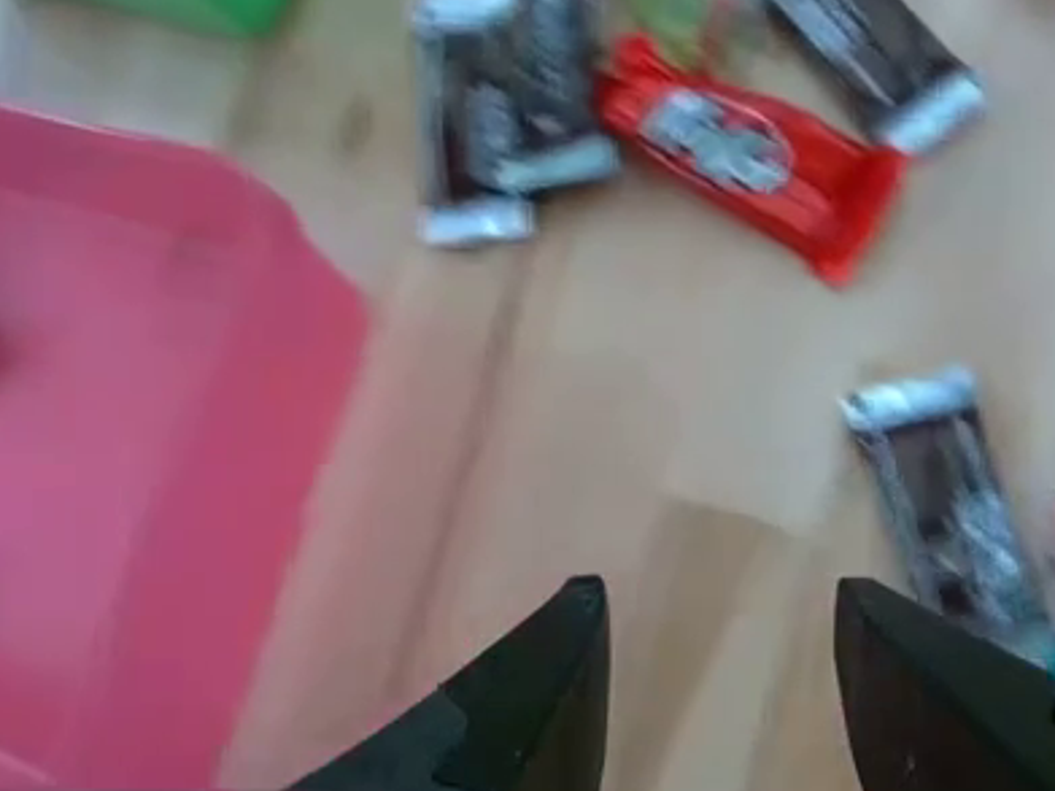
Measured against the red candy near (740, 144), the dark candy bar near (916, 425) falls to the right in the image.
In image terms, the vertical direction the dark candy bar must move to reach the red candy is up.
